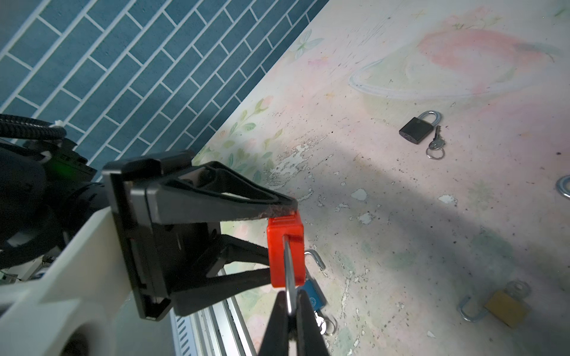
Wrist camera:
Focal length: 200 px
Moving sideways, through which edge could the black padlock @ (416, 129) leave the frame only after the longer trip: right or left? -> Left.
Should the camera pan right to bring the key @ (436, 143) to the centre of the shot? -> Yes.
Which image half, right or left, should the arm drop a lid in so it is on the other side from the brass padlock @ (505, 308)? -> Left.
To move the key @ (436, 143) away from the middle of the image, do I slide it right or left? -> Right.
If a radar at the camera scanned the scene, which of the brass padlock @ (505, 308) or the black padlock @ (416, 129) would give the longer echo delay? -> The black padlock.
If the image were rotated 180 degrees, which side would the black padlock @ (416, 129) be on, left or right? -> Left.
